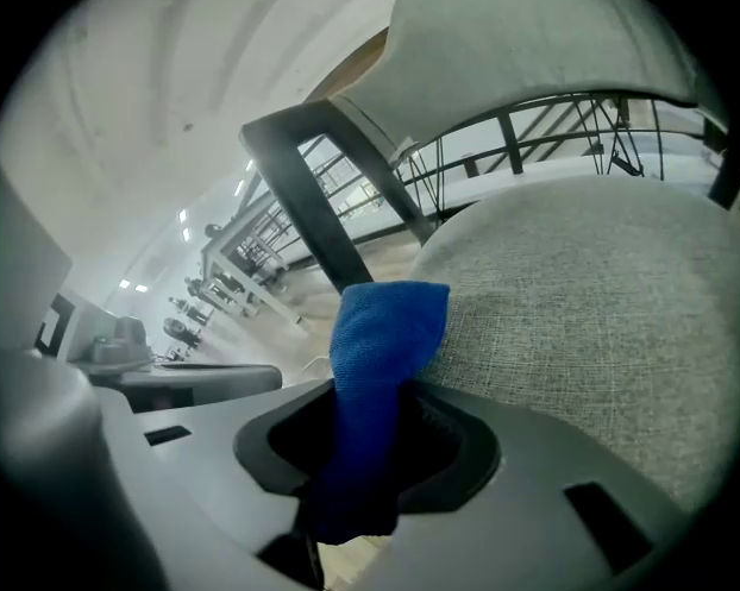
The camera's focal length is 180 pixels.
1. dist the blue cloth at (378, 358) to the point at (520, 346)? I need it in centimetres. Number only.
7.6
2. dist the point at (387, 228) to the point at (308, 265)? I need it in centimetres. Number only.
106.9
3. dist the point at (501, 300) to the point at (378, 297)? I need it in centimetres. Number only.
8.0
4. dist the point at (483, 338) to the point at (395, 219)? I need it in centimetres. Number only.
122.1
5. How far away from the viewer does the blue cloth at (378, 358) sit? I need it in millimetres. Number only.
89
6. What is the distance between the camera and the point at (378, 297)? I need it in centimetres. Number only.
10.5
